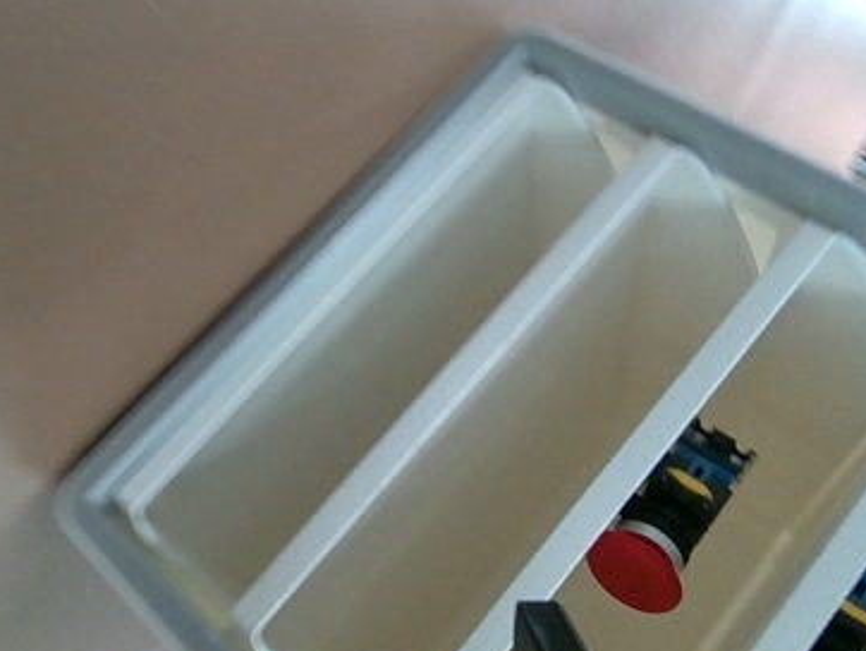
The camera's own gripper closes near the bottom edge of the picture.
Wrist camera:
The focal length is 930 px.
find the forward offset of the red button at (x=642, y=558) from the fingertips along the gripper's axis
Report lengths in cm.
18.4 cm along the approach axis.
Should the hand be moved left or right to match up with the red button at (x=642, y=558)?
Right, that's it.
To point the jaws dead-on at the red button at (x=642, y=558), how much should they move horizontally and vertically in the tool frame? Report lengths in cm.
You'd move 13.9 cm to the right and 6.2 cm down.
